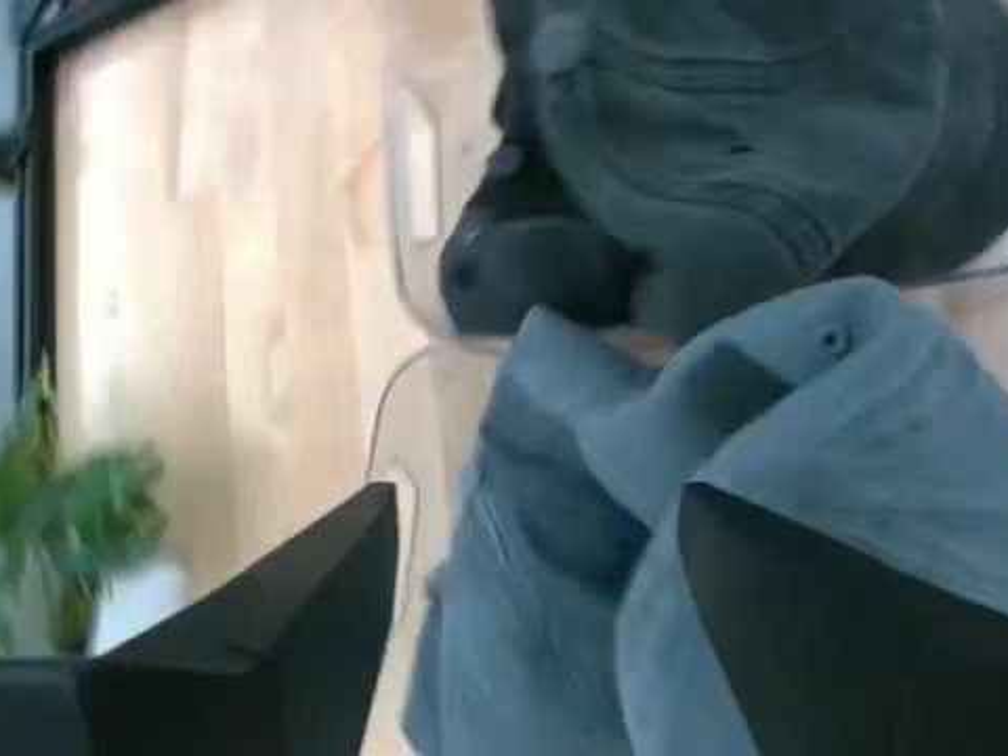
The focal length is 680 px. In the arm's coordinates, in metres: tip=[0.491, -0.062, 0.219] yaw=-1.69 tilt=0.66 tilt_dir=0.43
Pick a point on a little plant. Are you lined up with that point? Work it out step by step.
Little plant: at (53, 528)
Spot straight below the gripper: (676, 516)
Gap right in the image ≈ -0.301 m
Gap up in the image ≈ -0.007 m
Image right, in the arm's axes = (cos(yaw), sin(yaw)) = (cos(-1.69), sin(-1.69)) = (-0.119, -0.993)
Image up, in the arm's axes = (-sin(yaw), cos(yaw)) = (0.993, -0.119)
Move = gap right × image right + gap up × image up = -0.301 × (-0.119, -0.993) + (-0.007) × (0.993, -0.119) = (0.029, 0.300) m
Goal = tip + move = (0.491, -0.062) + (0.029, 0.300) = (0.520, 0.238) m
Length of the move = √(0.029² + 0.300²) = 0.301 m
Lined up (within 0.02 m)? 0.301 ≥ 0.02, so no
